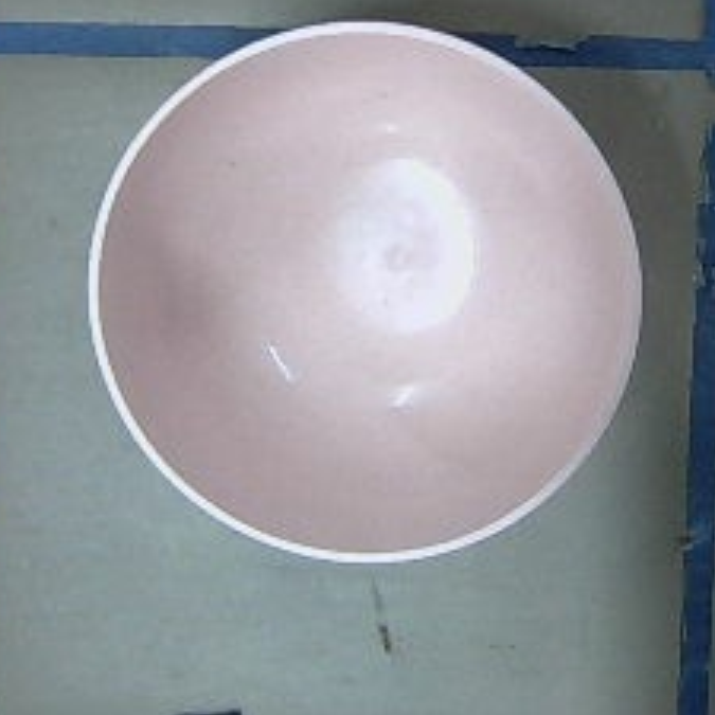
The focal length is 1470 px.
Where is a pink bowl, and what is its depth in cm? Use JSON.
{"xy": [370, 284], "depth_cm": 46.2}
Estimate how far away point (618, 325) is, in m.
0.41
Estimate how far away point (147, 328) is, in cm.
41.9
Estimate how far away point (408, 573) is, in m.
0.48
